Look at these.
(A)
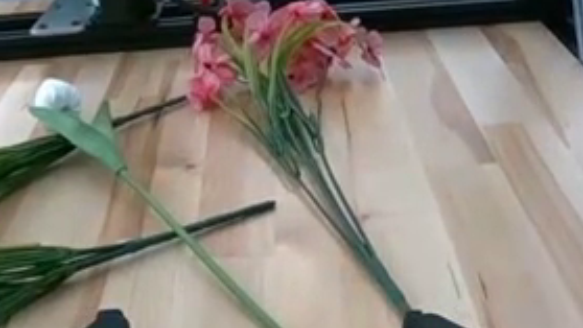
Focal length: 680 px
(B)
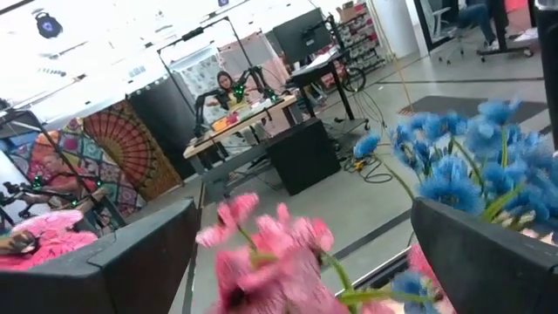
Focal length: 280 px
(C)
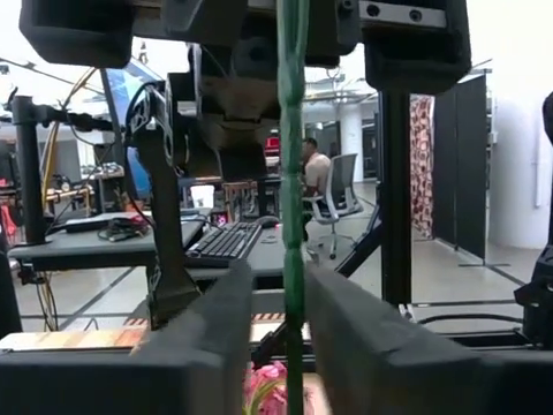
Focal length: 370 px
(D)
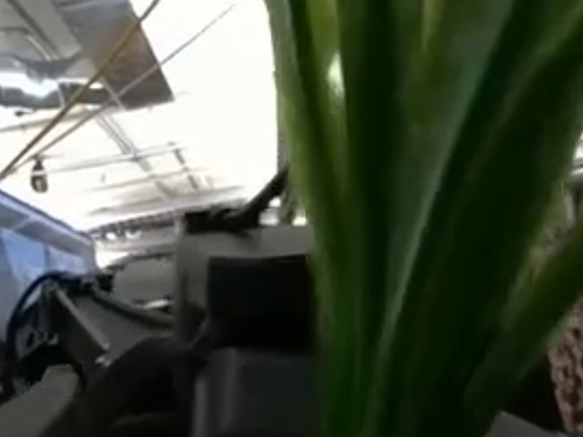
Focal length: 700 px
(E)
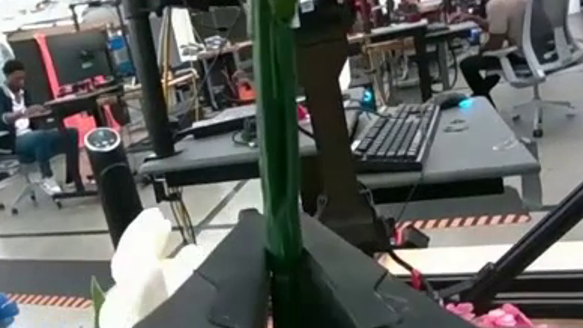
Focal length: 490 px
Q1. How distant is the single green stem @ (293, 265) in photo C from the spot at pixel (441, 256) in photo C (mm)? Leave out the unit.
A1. 4127

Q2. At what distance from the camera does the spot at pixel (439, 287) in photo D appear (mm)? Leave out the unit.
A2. 80

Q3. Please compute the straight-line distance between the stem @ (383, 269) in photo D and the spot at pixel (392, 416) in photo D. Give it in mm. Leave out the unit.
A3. 17

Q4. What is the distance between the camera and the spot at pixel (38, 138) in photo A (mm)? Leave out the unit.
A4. 472

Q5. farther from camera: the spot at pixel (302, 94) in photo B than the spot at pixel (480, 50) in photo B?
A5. No

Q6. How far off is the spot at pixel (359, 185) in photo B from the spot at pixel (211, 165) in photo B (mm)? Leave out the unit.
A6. 1494

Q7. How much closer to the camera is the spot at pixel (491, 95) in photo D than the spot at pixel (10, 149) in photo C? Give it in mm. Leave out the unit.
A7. 3423

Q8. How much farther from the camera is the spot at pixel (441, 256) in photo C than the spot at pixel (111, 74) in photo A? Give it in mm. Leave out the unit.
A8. 3303

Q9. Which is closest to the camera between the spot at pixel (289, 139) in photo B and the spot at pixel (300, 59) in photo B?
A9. spot at pixel (289, 139) in photo B

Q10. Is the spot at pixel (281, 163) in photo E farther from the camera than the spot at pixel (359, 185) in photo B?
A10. No

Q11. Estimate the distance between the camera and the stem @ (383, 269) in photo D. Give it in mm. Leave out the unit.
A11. 82

